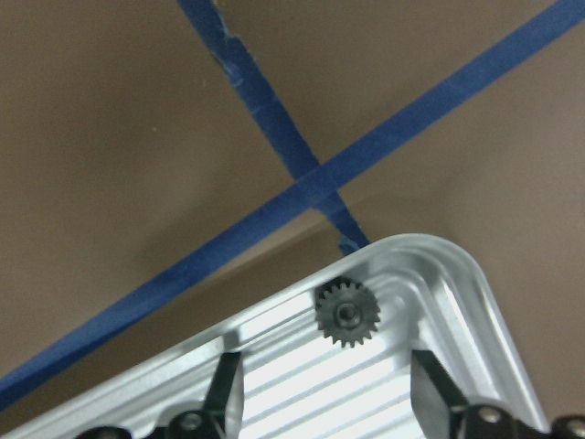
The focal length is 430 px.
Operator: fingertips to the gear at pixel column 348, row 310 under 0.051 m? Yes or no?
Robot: yes
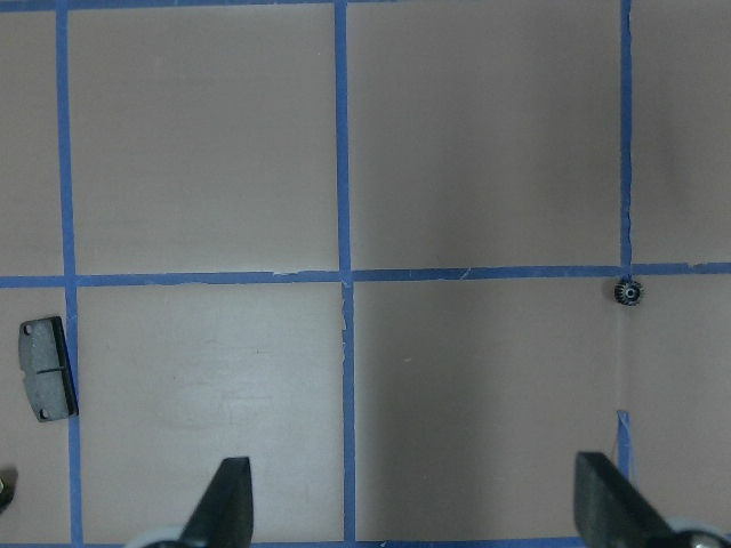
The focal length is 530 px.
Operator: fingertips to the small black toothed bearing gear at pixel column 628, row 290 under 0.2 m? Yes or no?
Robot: no
